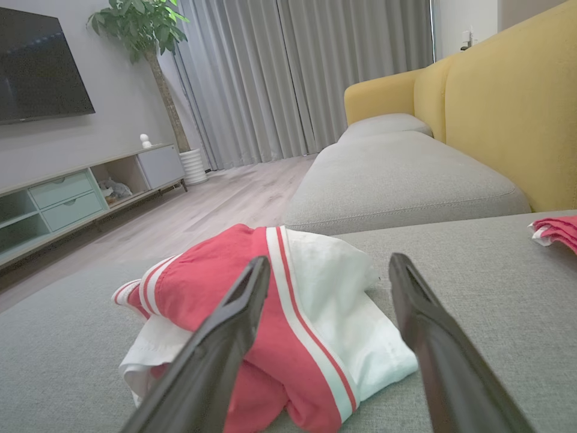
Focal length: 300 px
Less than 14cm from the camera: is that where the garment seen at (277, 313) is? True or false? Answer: False.
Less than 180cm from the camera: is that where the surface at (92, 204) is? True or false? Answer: False.
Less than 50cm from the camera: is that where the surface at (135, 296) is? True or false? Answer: True.
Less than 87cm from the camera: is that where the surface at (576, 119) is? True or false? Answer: True.
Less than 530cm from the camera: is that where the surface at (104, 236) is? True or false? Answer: True.
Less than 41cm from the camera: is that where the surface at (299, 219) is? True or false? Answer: False.
